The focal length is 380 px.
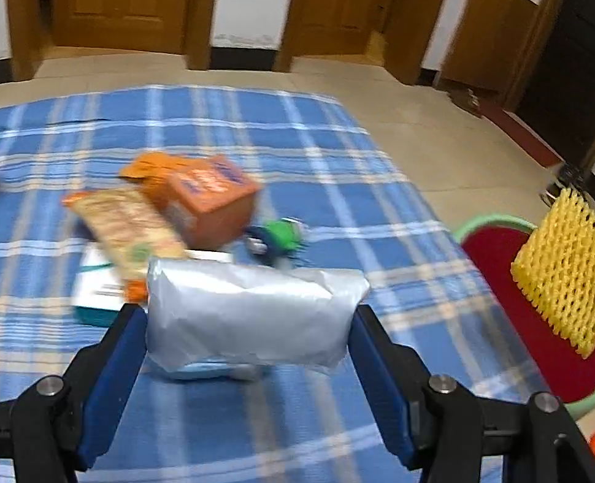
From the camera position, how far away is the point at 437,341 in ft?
0.803

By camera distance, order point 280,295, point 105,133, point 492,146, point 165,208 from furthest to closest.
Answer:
point 492,146, point 105,133, point 165,208, point 280,295

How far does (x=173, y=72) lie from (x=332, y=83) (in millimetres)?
835

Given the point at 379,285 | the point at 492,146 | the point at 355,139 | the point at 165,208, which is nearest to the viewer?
the point at 165,208

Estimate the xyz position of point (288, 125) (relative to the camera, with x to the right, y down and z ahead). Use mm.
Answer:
(-8, -122, 384)

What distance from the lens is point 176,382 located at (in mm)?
184

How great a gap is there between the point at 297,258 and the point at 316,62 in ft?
6.938

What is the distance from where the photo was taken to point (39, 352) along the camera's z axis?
0.167 m

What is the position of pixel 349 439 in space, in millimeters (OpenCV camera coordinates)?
(31, 108, 186)

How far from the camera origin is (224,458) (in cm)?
16.3

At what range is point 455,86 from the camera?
2.333 meters

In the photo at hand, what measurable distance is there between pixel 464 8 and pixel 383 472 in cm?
252.4

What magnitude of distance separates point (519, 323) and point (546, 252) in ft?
1.061

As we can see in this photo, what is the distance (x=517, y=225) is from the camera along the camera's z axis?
398mm

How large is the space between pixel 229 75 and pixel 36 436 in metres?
1.877

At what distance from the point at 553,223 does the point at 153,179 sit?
0.269m

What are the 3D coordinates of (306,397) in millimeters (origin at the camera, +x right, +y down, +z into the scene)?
(7, 87, 197)

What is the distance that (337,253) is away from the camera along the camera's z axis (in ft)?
0.914

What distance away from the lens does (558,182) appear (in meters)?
1.862

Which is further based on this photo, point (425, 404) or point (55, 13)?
point (55, 13)

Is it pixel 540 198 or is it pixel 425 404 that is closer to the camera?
pixel 425 404

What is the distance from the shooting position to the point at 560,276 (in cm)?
17.2

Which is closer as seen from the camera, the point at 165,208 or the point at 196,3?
the point at 165,208
